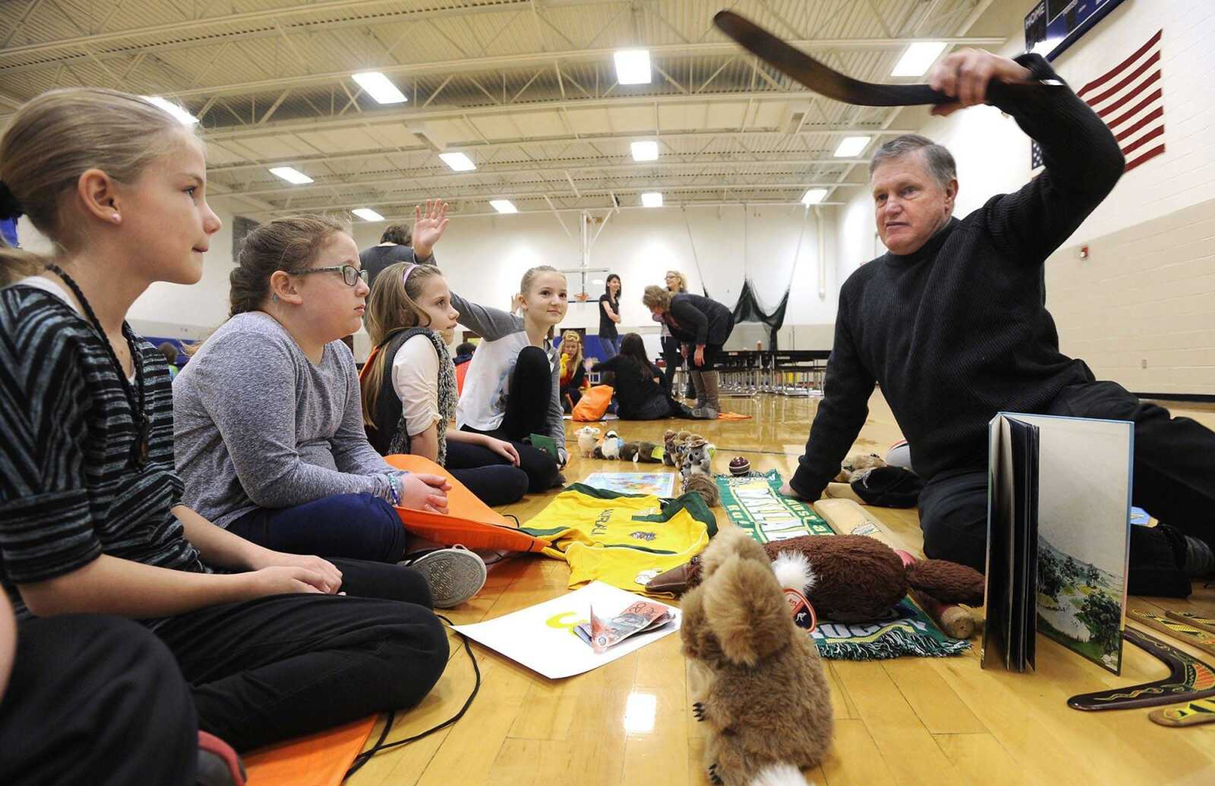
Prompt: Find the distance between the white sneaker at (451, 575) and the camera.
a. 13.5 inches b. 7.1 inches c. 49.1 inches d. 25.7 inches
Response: c

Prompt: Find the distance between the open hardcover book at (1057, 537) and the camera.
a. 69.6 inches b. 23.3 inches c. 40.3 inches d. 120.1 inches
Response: c

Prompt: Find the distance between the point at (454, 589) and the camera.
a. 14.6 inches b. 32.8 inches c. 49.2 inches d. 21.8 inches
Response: c

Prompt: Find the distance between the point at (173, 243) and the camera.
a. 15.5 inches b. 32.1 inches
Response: b

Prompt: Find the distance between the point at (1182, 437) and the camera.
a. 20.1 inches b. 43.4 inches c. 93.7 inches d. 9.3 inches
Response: b

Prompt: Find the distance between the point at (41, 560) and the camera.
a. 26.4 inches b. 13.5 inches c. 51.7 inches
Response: a

